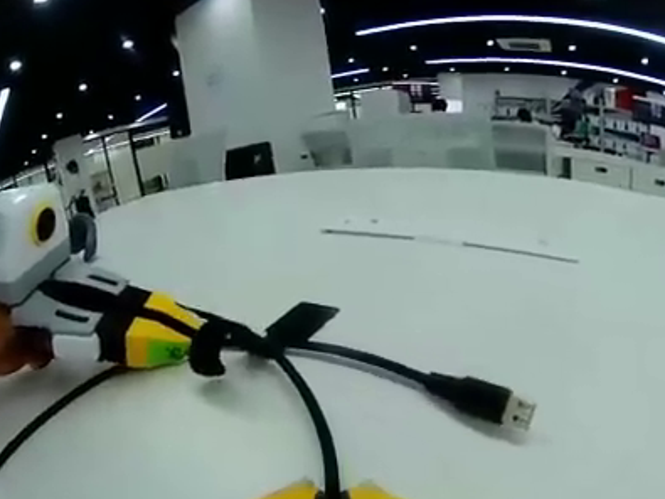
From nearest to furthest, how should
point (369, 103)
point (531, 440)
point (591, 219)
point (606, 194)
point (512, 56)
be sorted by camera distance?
point (531, 440)
point (591, 219)
point (606, 194)
point (369, 103)
point (512, 56)

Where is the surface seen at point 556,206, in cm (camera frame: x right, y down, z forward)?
(35.8, -8.5, 49.0)

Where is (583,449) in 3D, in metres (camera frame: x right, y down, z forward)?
(0.110, 0.079, 0.106)

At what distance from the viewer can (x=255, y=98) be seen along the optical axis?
274.4 cm

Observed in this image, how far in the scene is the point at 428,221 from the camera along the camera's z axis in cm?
43.9

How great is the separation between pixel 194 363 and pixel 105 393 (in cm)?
8.1

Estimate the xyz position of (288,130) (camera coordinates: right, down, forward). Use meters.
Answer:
(-0.379, -1.066, 3.015)

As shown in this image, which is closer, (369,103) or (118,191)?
(369,103)

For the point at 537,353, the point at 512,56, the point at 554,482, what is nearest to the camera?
the point at 554,482

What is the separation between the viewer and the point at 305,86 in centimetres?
311.4

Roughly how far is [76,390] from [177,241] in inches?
15.08

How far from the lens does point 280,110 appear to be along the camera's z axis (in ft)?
9.488

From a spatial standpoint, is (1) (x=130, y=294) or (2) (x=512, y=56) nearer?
(1) (x=130, y=294)

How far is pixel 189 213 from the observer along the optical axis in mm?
809

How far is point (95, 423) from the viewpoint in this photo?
0.512ft

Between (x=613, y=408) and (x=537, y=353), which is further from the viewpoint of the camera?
(x=537, y=353)

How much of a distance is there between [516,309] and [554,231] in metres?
0.217

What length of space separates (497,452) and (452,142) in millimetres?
1031

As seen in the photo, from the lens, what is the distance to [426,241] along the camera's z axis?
37.0cm

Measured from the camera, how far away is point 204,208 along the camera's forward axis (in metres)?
0.835

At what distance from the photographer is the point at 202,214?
2.391 feet

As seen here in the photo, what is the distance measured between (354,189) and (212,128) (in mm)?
2808

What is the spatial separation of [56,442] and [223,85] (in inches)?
127.37
